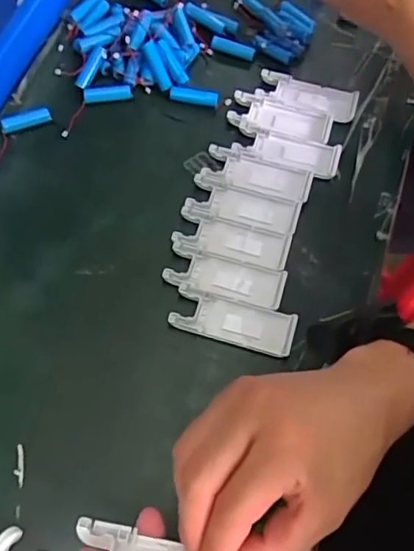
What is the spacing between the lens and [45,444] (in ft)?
1.417

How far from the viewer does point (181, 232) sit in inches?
20.17

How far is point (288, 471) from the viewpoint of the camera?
259 millimetres

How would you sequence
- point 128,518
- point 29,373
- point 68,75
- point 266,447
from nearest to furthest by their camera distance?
point 266,447 → point 128,518 → point 29,373 → point 68,75

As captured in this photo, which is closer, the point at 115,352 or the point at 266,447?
the point at 266,447

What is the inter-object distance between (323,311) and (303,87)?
0.864ft

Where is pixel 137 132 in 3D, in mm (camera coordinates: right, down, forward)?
(-73, -150, 582)

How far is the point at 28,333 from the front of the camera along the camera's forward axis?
0.472m

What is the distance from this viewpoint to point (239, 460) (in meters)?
0.265

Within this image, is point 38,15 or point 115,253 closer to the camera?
point 115,253

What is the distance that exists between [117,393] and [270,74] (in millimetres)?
377

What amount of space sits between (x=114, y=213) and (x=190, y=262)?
0.094m

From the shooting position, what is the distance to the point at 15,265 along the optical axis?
19.56 inches

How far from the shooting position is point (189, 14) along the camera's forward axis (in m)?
0.630

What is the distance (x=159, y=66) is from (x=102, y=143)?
100 mm

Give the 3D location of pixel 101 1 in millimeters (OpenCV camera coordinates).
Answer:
(-119, -310, 630)

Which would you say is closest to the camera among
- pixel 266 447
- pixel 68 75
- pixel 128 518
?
pixel 266 447

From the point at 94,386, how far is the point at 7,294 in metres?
0.116

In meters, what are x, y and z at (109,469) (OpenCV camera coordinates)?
(-0.077, 0.153, 0.428)

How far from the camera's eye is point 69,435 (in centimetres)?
43.8

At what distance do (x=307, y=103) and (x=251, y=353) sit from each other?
11.37 inches

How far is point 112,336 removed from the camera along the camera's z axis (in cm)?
48.1

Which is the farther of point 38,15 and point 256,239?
point 38,15
